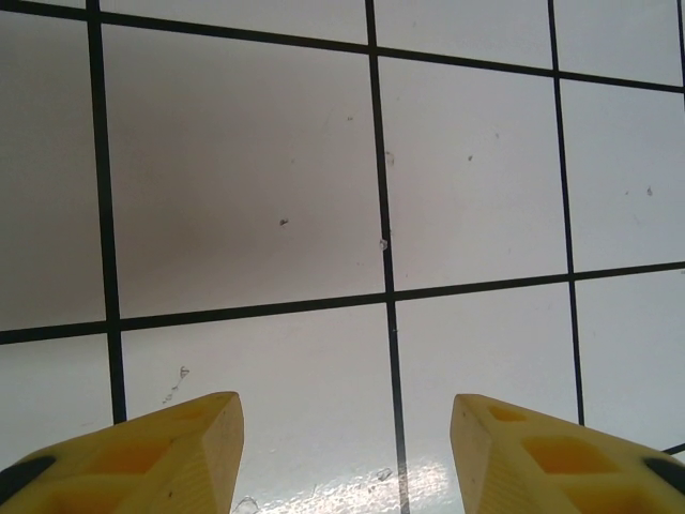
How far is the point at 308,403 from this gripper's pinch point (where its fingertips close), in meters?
0.07

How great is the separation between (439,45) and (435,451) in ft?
0.57

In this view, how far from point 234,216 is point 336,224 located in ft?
0.12

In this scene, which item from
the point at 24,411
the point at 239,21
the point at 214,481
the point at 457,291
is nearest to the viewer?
the point at 214,481

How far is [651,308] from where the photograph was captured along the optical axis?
0.23 m

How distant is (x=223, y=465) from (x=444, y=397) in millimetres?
120

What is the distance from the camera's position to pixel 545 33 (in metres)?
0.20

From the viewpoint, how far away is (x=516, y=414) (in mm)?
77

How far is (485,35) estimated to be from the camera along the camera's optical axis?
191 mm

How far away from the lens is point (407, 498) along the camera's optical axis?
170 mm

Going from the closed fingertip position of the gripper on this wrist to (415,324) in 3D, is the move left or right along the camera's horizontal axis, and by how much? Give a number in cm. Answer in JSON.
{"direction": "right", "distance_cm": 3.0}

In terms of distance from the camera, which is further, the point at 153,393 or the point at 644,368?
the point at 644,368

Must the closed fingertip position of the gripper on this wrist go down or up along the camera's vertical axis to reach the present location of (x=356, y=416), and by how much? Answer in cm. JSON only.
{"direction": "down", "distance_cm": 2.6}

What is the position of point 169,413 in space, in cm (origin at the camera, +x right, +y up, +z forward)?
(-3.2, -2.9, 7.8)

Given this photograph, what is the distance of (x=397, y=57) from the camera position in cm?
17.5

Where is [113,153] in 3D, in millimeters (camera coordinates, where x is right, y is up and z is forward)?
(-73, 34, 136)

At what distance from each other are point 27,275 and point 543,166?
212mm

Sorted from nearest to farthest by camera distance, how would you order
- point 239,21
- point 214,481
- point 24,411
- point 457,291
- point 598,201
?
point 214,481
point 24,411
point 239,21
point 457,291
point 598,201

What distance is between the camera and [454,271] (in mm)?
181

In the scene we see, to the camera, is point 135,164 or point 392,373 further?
point 392,373

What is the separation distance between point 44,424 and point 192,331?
0.05 meters

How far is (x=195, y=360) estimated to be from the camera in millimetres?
143

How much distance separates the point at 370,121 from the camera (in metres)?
0.17

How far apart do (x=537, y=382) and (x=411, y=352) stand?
0.07m

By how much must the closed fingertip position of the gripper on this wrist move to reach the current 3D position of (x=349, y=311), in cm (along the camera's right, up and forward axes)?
(0.2, 1.4, 7.0)

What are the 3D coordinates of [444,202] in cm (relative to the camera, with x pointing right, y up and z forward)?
(4.4, 2.4, 18.1)

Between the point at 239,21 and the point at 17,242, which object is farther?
the point at 239,21
